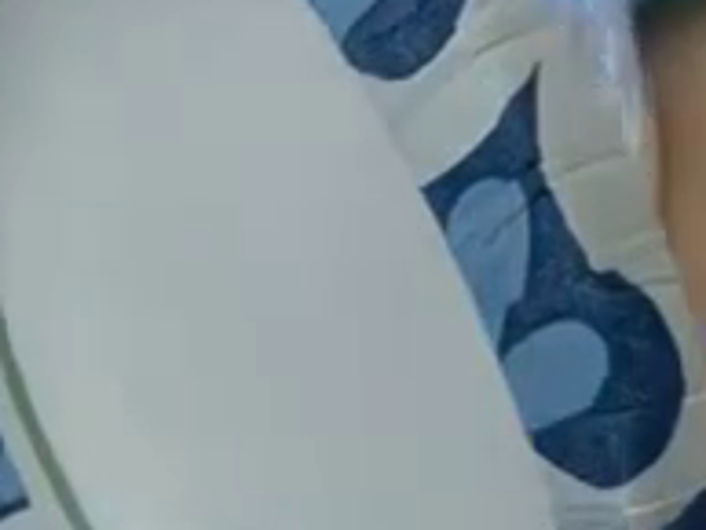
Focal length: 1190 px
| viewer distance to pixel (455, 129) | 7.4 cm |
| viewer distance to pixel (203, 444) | 18.7 cm |
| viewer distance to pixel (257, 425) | 17.8 cm |
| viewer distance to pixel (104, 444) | 19.8 cm |
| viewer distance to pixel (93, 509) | 20.0 cm |
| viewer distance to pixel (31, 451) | 20.1 cm |
